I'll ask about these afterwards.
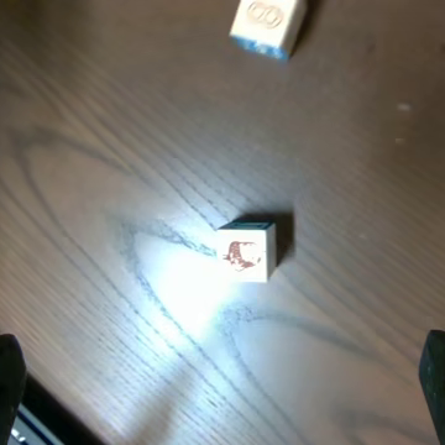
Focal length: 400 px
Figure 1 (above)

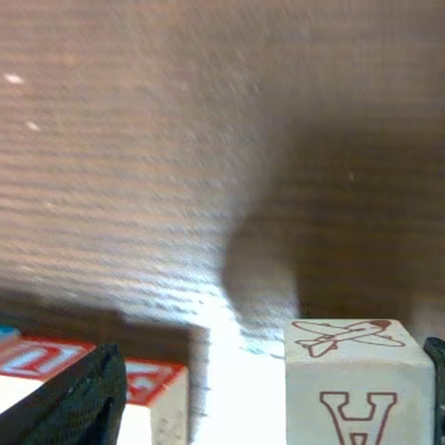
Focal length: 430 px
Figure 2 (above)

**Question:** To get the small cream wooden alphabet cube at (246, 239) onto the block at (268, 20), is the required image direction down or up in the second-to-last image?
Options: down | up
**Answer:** up

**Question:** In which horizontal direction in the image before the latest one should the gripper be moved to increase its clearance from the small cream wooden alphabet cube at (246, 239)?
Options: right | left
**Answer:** left

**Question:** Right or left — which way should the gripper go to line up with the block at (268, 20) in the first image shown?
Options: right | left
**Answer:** right

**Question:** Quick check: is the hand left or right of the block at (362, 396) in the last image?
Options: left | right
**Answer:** left

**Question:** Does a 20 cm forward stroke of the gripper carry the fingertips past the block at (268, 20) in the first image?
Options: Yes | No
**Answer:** Yes

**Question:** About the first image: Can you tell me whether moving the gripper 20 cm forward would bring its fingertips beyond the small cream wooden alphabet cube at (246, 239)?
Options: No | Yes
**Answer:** Yes

